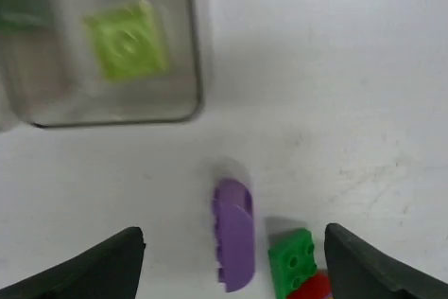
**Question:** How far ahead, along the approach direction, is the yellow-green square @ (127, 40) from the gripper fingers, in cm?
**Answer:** I'd say 9.2 cm.

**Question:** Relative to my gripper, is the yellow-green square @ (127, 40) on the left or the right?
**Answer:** Going by the photo, left.

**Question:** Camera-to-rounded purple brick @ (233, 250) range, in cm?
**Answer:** Depth: 22.1 cm.

